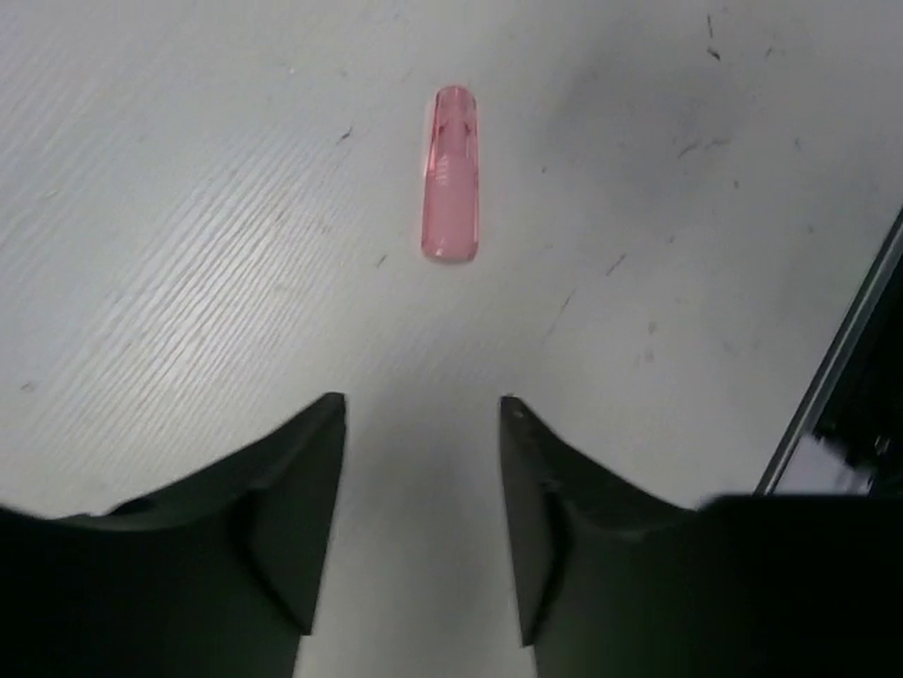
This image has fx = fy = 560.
Question: the pink highlighter located at [453, 194] broader than 0.05 m
a. No
b. Yes
Answer: a

